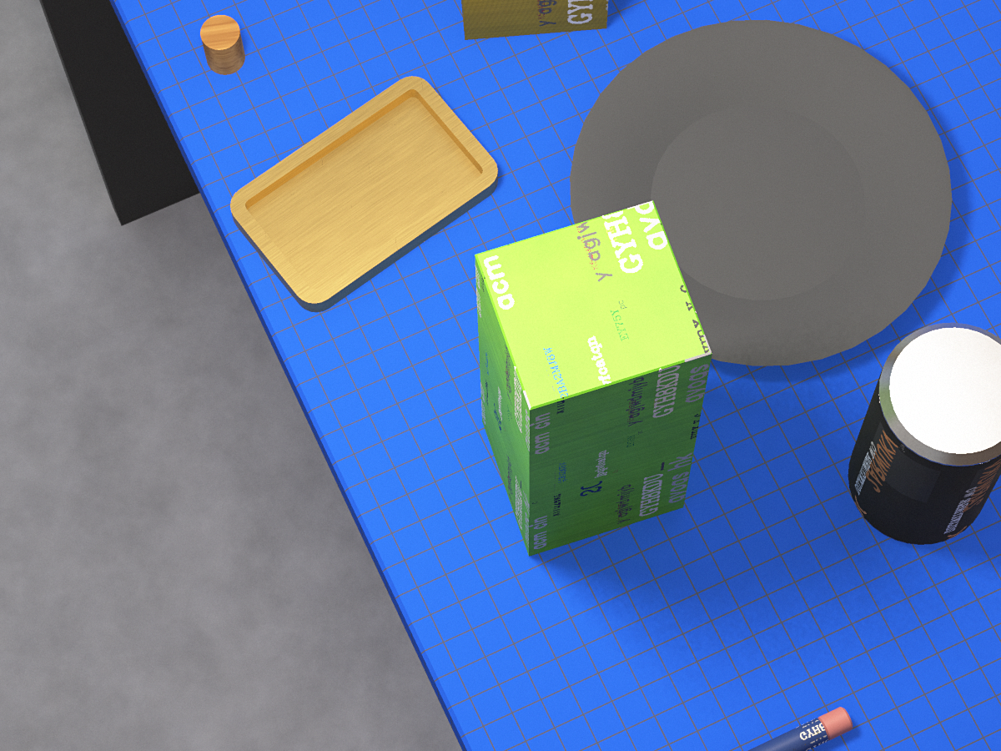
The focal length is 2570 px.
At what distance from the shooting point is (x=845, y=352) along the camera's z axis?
4.076 feet

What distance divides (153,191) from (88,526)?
0.298 metres

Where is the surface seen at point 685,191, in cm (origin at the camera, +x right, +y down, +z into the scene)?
(9.1, -9.1, 126.9)

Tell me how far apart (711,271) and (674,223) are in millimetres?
31

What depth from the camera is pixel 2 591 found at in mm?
2137

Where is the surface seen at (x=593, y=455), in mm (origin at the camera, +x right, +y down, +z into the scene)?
(40, 34, 1099)

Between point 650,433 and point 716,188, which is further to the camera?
point 716,188

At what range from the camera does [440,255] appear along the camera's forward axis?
126.3 cm

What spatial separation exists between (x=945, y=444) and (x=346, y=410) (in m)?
0.298

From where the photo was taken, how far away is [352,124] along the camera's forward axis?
50.23 inches

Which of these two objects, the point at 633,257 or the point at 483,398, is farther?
the point at 483,398

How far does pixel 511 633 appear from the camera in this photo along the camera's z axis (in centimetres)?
119.4

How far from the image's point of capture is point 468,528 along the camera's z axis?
121.2 centimetres

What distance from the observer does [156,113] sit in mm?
2107

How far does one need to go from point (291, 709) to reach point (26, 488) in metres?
0.299

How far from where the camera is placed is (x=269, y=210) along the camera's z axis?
4.163ft

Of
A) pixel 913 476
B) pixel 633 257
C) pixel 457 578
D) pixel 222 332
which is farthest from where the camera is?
pixel 222 332

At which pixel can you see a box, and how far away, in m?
(590, 375), 1.025 m

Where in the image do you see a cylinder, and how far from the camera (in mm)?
(223,44), 1276 mm
